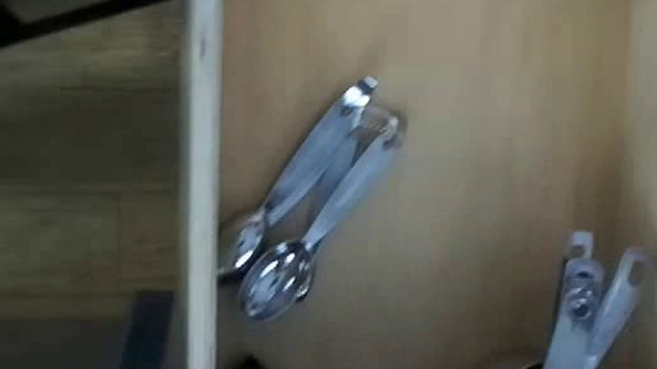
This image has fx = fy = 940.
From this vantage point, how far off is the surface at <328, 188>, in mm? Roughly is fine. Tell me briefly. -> Its depth is about 544 mm.
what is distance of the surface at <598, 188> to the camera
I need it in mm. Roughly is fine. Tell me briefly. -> Maybe 582 mm.
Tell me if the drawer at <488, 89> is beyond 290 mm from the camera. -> yes
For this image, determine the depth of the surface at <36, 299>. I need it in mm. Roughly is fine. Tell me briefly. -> I'd estimate 1253 mm.
